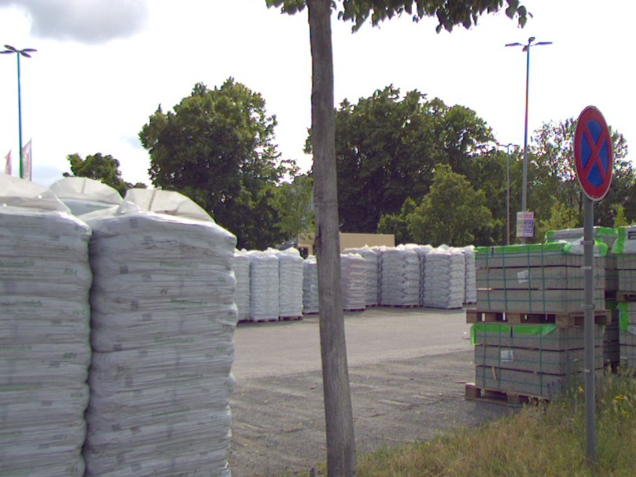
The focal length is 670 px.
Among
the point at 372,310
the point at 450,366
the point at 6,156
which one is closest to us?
the point at 450,366

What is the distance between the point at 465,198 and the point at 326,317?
40.6 ft

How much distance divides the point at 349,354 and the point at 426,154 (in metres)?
64.9

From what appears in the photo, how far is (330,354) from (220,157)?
194ft

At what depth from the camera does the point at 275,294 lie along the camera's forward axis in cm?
1847

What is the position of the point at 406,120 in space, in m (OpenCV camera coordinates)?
(9.86, -12.68, 75.24)

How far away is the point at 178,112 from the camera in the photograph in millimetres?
67005

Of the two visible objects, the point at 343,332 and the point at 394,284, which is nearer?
the point at 343,332

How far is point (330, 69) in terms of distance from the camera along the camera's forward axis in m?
2.90

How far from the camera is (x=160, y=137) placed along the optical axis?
6701 cm

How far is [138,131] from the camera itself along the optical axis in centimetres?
6653

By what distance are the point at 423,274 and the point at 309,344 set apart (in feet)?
38.0

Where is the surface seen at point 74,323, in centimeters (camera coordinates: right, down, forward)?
(-120, 40, 333)

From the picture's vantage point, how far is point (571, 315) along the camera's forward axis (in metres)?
6.16

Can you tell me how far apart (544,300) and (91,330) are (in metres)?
4.44

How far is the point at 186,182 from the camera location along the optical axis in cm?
6781

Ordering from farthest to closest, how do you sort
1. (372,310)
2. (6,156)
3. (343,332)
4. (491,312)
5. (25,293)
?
1. (6,156)
2. (372,310)
3. (343,332)
4. (491,312)
5. (25,293)

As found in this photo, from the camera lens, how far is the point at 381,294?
80.1ft

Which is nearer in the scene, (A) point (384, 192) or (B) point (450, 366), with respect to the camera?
(B) point (450, 366)

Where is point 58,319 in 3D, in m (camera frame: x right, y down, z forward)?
(-1.25, 0.38, 3.26)

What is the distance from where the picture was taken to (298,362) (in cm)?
1064

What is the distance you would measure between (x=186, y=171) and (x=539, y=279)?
6322cm
